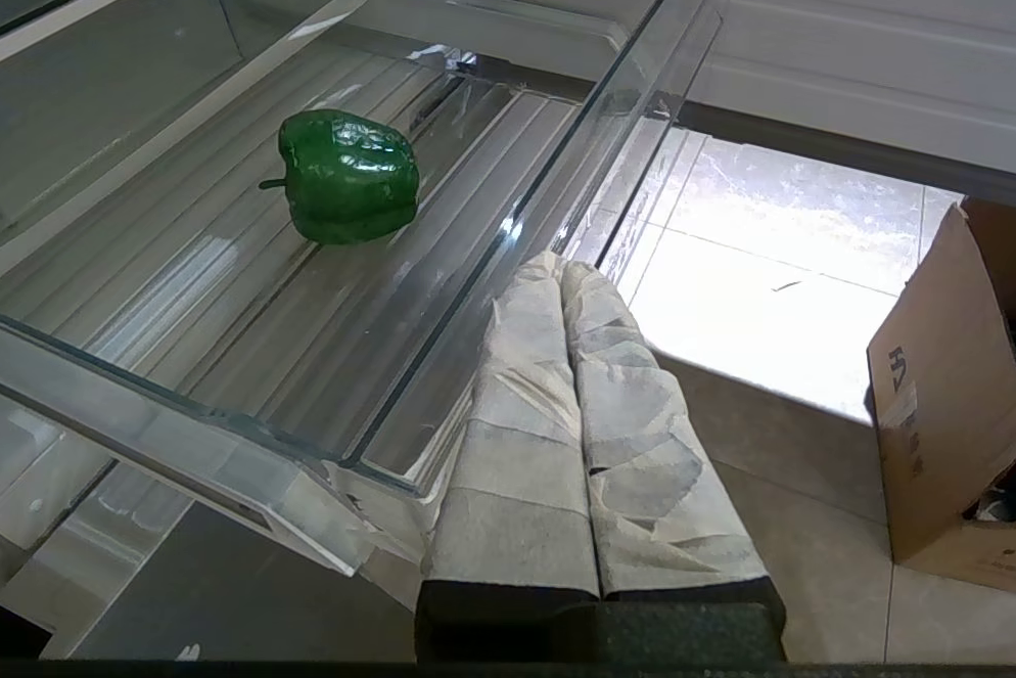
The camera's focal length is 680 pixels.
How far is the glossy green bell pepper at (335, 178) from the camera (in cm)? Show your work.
True size ≈ 8.2 cm
Edge pixels: (283, 160), (417, 207)
Apparent size = √((417 - 283)² + (207 - 160)²) = 142 px
Distance = focal length · true size / apparent size = 680 · 8.2 / 142 = 39.3 cm
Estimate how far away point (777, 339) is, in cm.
146.8
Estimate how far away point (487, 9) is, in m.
0.567
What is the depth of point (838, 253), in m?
1.640
